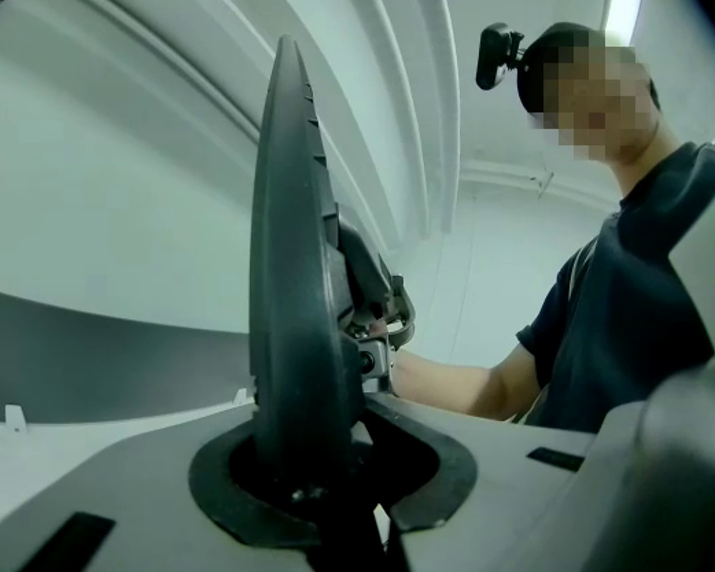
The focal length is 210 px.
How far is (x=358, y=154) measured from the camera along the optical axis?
1090 mm

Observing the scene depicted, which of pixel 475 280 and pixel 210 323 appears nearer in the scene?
pixel 210 323

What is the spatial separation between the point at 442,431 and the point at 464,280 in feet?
8.038

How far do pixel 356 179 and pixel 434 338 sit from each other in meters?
1.695

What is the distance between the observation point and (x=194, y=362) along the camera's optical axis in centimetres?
42.7

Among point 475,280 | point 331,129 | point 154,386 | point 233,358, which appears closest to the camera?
point 154,386

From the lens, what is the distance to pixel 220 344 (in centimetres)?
51.3

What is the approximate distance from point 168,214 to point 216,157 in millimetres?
297

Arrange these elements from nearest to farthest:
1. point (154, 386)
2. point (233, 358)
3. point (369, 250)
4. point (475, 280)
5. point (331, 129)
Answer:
point (369, 250) → point (154, 386) → point (233, 358) → point (331, 129) → point (475, 280)

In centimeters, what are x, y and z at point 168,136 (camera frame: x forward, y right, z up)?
(41.2, -57.8, 49.4)

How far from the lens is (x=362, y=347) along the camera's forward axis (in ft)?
0.572

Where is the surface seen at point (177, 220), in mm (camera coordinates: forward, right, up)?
(499, -561, 219)

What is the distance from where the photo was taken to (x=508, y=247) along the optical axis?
2.240m

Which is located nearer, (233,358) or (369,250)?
(369,250)

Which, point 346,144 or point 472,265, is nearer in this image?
point 346,144

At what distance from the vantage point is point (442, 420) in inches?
2.80

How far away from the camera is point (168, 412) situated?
0.345 m

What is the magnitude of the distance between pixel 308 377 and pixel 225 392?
700 mm

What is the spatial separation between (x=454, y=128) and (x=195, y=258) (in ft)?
4.465

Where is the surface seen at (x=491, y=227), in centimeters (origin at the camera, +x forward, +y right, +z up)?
(233.3, 165.3, 72.0)

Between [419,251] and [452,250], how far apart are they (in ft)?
1.268

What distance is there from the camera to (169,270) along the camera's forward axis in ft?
1.589

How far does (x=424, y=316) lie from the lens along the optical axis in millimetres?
2180
